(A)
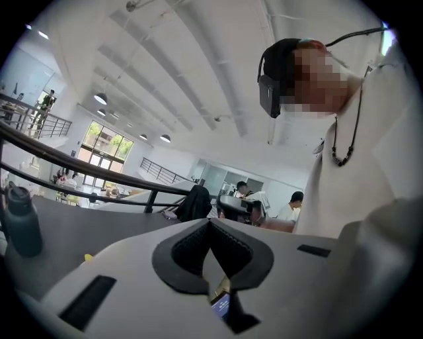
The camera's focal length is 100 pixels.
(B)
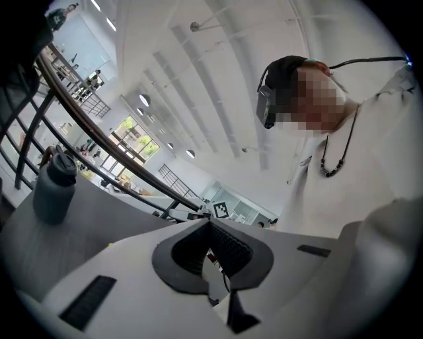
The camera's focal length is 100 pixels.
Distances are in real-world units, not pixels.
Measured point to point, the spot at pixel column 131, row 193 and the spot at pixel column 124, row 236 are 411 millimetres apart.
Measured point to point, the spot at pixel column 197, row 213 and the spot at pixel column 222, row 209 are 84 millimetres apart.
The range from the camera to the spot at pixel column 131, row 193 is 685 millimetres.
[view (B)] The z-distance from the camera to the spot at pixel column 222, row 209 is 318 millimetres.
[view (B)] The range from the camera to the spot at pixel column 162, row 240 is 64 millimetres.
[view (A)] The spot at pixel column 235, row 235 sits 74 millimetres from the camera.
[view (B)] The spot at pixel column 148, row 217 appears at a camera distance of 658 millimetres.
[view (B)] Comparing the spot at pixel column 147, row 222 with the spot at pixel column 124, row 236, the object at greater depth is the spot at pixel column 147, row 222.
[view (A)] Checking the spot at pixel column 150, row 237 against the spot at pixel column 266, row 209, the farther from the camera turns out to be the spot at pixel column 266, row 209.
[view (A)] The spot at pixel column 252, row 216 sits 271 millimetres from the camera.
